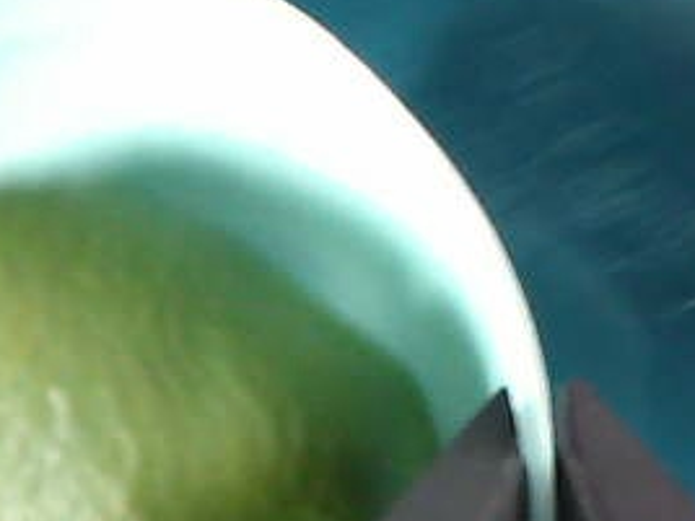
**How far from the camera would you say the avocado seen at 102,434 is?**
about 14 cm

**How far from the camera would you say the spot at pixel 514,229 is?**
about 25 cm

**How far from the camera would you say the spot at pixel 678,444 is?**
about 24 cm

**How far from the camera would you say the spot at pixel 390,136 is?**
about 12 cm

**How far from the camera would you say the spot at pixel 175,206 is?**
about 16 cm

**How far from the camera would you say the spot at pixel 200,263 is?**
about 15 cm

